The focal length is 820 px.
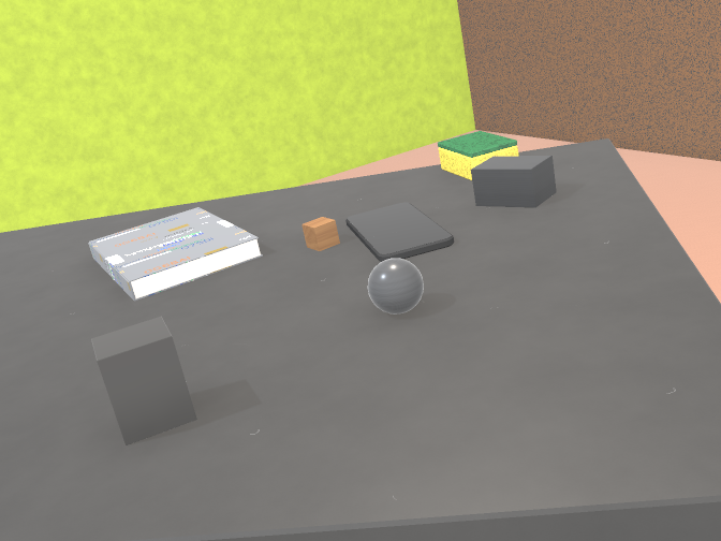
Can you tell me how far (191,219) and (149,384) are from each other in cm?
44.7

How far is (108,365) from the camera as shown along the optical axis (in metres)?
0.50

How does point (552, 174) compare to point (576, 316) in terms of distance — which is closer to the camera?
point (576, 316)

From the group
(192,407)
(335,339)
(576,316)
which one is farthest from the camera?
(335,339)

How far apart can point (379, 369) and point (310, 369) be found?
5.1 centimetres

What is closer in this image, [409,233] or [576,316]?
[576,316]

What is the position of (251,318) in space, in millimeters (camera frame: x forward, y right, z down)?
(675, -90, 39)

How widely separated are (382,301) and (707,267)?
7.424 ft

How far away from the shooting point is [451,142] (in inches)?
38.65

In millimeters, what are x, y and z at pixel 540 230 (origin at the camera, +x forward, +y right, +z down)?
(738, 163, -37)

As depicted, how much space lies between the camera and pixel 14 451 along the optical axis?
0.54m

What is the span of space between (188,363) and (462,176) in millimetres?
455

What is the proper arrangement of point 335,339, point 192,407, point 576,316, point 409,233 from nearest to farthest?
1. point 192,407
2. point 576,316
3. point 335,339
4. point 409,233

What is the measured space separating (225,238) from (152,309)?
0.13m

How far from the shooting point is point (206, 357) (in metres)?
0.62

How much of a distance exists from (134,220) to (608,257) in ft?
2.13

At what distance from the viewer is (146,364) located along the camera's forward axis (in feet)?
1.67

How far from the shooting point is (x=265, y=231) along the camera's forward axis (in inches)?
35.63

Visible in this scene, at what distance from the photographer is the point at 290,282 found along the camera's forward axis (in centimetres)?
73.6

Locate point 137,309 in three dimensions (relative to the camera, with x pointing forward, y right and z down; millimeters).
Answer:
(748, -204, 36)

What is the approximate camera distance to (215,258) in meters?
0.80

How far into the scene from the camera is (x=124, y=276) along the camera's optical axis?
78.1cm
